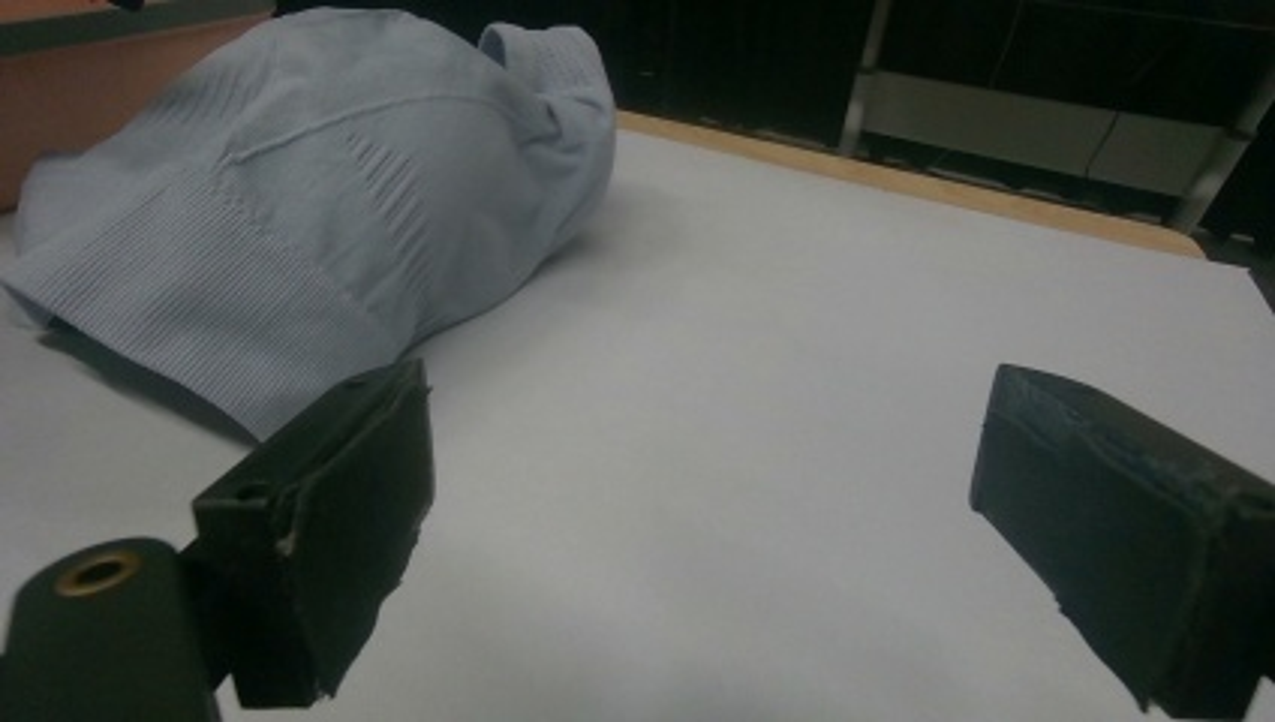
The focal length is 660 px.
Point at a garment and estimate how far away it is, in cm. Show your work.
Position in the image: (338, 191)
Endpoints: (230, 43), (404, 349)
Span in the image = √((404 − 230)² + (349 − 43)²) = 352 px
Actual span ≈ 12.5 cm
Distance from the camera = focal length × actual span / span in the image = 660 × 12.5 / 352 = 23.4 cm
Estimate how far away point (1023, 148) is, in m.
1.544
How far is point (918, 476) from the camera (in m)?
0.230
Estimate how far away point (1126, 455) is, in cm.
6.7
